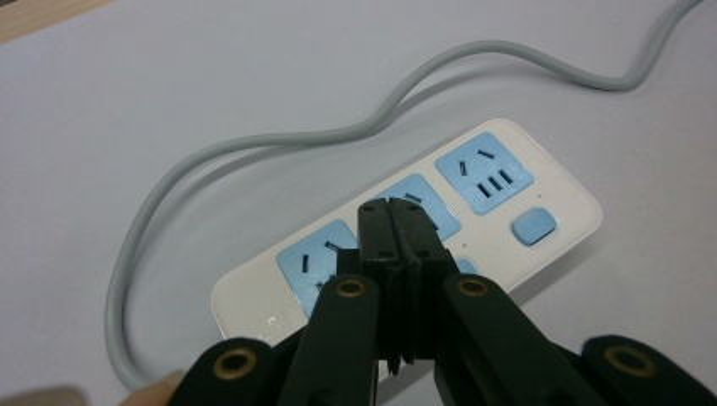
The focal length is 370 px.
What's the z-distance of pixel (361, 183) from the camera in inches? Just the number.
8.1
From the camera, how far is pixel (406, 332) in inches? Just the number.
3.1
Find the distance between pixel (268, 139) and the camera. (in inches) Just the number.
8.4
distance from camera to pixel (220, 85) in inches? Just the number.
9.7
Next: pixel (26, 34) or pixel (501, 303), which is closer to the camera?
pixel (501, 303)
